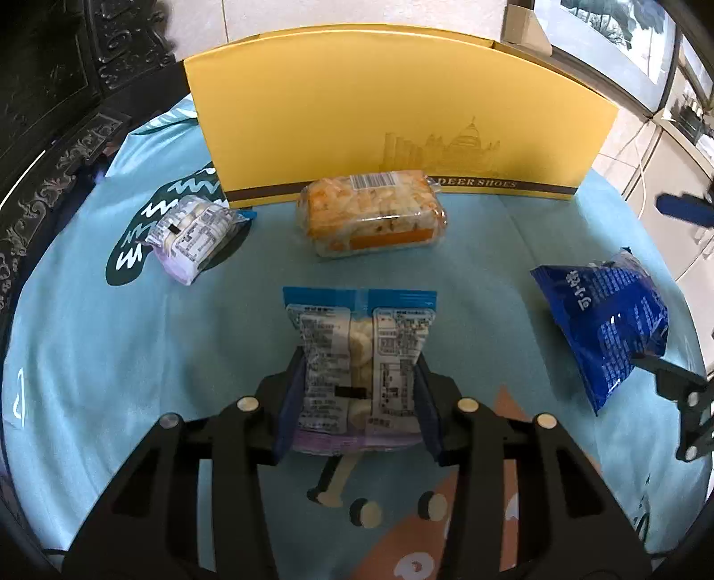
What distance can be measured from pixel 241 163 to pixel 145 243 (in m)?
0.097

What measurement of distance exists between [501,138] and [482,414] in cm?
17.4

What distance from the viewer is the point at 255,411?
7.3cm

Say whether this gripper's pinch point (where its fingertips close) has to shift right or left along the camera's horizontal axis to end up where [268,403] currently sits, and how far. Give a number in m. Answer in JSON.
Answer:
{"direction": "left", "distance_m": 0.028}

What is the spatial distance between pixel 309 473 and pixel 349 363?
55 millimetres

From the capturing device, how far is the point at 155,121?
0.811ft

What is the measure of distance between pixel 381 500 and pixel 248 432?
0.231 ft

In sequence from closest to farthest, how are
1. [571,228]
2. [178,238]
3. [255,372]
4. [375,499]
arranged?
[375,499]
[255,372]
[178,238]
[571,228]

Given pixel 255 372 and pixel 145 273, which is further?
pixel 145 273

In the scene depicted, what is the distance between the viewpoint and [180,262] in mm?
146

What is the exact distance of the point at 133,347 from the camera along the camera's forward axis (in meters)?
0.126

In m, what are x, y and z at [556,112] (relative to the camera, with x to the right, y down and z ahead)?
(0.143, -0.123, 0.127)

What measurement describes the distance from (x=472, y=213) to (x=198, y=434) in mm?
205

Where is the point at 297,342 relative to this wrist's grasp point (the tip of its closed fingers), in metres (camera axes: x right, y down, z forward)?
(-0.029, -0.006, 0.002)

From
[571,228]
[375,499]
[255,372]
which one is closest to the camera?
[375,499]

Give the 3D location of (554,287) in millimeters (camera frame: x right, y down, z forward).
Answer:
(113, 2, 127)

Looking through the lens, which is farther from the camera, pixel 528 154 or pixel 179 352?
pixel 528 154

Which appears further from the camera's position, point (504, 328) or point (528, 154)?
point (528, 154)

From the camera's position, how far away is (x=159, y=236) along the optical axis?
0.504 ft

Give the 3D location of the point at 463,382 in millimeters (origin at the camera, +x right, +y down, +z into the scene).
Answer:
(53, 48, 121)

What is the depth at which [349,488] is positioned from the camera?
9.4cm

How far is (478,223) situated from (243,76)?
0.178 metres

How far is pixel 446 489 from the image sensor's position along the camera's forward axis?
92 millimetres

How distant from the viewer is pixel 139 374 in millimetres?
117

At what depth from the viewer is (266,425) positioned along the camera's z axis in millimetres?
71

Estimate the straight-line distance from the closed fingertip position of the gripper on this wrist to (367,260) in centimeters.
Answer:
5.8

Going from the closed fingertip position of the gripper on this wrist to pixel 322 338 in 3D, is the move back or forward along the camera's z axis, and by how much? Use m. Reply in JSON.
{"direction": "back", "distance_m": 0.018}
